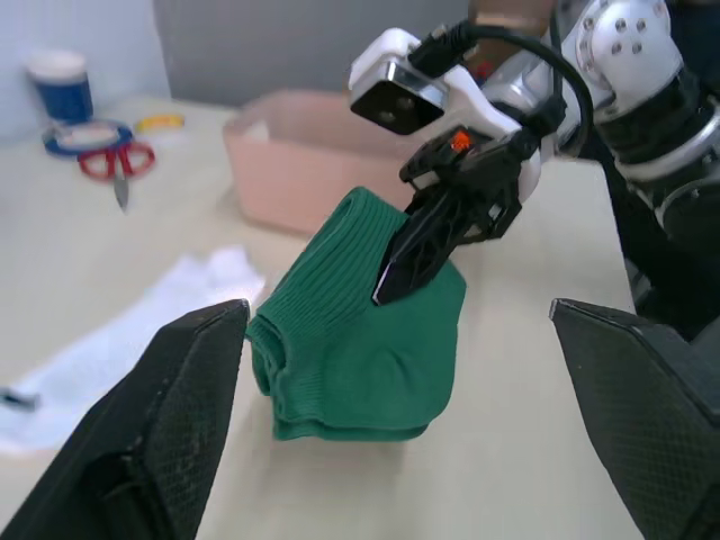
what is the distance from camera to the point at column 579, row 56 minus the distance to the point at column 581, row 374
(in centimeters) Just the number.

16.6

Guess how far the point at column 423, row 496 is from the lens. (in centimeters) Just the number.

26.6

How far would I have to move to get from the point at column 422, row 482 to the point at column 182, row 423 in a straight line? (in centimeters) Just the number.

24.4

From the camera's point of view, which is nearer: the point at column 422, row 482 or the point at column 425, row 120?

point at column 425, row 120

Give the depth of the point at column 182, row 423 relative to the camera. (in centimeters) Just the number.

6.5

From the point at column 423, row 496, how far is the point at column 185, row 377? (in centimeters) Just the number.

24.3

How far is the point at column 185, row 377 from me, looking through this camera? (in centimeters) Just the number.

6.6

